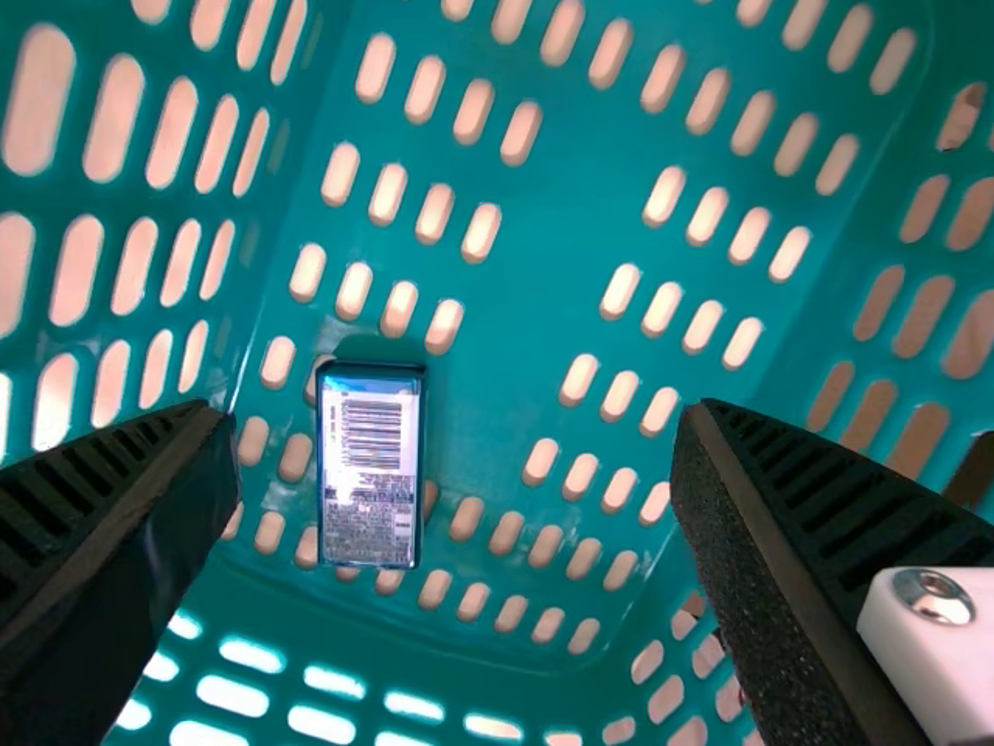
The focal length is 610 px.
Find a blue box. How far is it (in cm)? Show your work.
Position in the image: (371, 467)
Edges: (370, 362), (370, 566)
Apparent size = 566 - 362 = 204 px
True size ≈ 7.7 cm
Distance from the camera = focal length × true size / apparent size = 610 × 7.7 / 204 = 23.0 cm
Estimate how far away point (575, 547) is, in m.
0.259
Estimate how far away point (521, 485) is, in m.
0.250
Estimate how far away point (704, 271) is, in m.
0.227
